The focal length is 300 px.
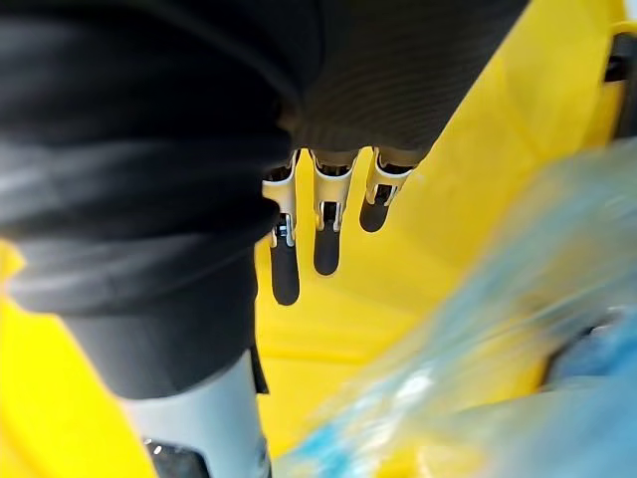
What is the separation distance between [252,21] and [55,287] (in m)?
0.05

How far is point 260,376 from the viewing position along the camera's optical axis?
0.08 m

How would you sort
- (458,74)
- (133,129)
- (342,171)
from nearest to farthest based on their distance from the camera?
(133,129) → (458,74) → (342,171)

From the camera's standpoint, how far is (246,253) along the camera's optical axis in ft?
0.20

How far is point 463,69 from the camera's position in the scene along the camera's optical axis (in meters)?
0.06

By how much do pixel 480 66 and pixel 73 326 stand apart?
9.5 cm

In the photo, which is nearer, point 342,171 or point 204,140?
point 204,140

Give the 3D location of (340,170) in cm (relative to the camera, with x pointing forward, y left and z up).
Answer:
(12.0, -1.2, 3.2)

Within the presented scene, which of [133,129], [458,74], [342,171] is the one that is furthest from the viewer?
[342,171]

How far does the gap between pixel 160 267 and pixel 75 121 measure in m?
0.02

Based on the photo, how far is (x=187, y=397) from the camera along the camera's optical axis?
0.06 metres

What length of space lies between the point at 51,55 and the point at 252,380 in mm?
70

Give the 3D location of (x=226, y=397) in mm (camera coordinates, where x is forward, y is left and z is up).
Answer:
(68, 19, -33)

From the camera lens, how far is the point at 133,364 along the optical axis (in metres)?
0.06

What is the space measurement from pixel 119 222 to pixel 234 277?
22 millimetres

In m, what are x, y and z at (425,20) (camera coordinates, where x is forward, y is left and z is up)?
(0.050, -0.019, 0.039)

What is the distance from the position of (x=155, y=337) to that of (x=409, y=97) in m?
0.07

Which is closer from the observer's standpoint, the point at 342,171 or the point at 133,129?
the point at 133,129

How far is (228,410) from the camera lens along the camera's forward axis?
6.9 cm

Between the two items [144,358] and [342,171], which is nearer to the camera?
[144,358]

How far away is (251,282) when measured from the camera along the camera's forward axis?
2.59 inches

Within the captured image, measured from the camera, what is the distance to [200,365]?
0.06 metres

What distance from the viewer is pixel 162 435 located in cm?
6.5
